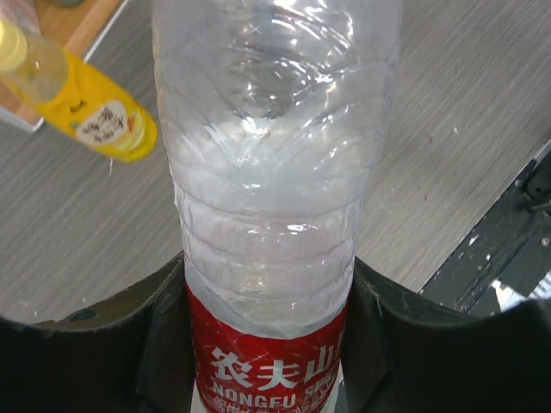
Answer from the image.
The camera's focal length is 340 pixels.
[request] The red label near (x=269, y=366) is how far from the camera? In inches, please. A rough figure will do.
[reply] ~4 in.
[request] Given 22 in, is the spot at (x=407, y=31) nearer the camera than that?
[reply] Yes.
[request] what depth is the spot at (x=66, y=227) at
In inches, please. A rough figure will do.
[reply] ~15 in.
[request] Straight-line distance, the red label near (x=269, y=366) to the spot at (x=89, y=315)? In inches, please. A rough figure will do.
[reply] ~2 in.
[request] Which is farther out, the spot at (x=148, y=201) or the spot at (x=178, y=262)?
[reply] The spot at (x=148, y=201).
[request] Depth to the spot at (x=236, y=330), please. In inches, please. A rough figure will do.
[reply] ~4 in.
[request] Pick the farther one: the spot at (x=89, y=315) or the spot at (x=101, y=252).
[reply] The spot at (x=101, y=252).
